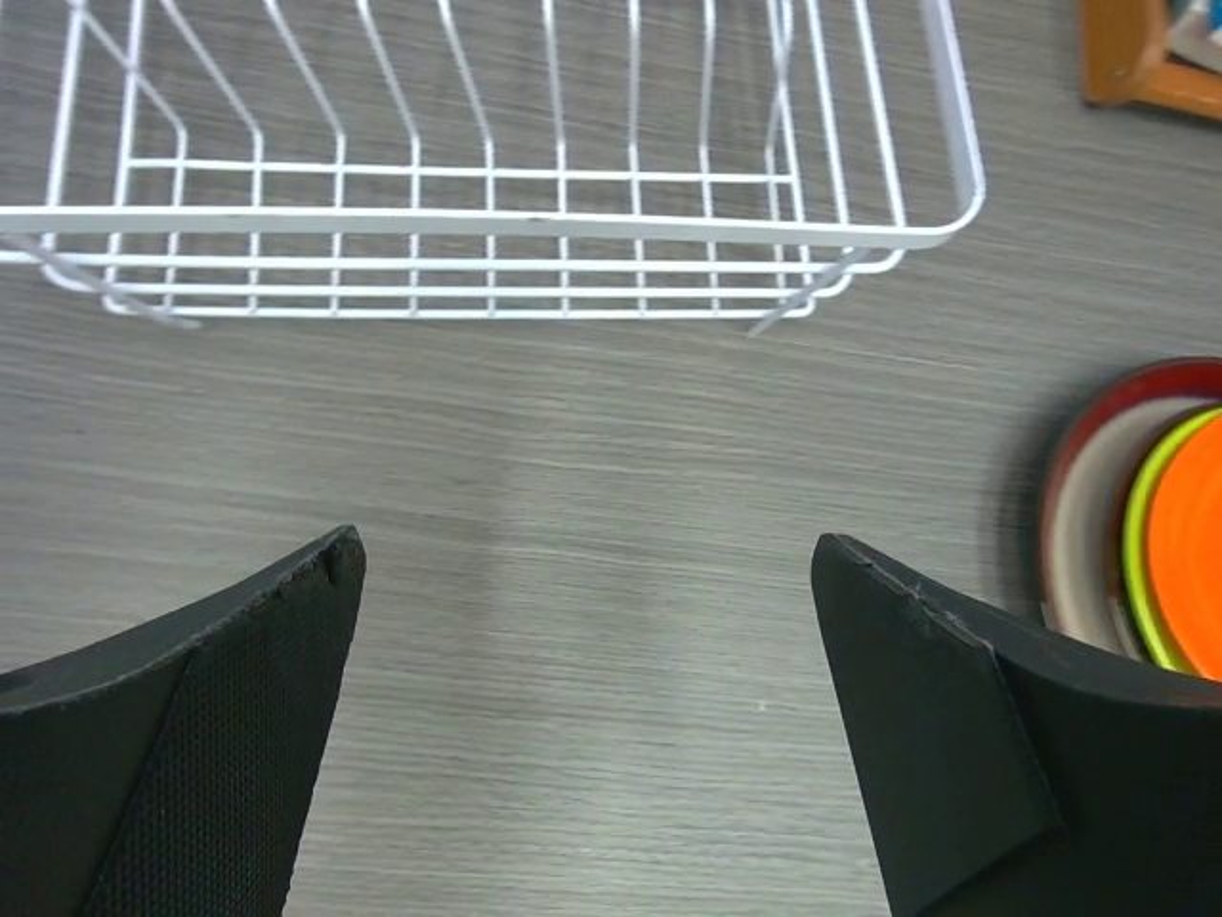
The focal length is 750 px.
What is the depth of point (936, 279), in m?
0.349
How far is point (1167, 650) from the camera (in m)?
0.281
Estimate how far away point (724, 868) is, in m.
0.275
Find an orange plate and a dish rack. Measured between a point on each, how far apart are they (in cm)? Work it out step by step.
Orange plate: at (1186, 507), depth ≈ 29.3 cm
Dish rack: at (273, 157), depth ≈ 31.7 cm
Offset in the image plane ≈ 39.9 cm
Depth offset = 31.7 - 29.3 = 2.4 cm
Total distance = √(offset in the image plane² + depth offset²) = √(39.9² + 2.4²) = 40.0 cm
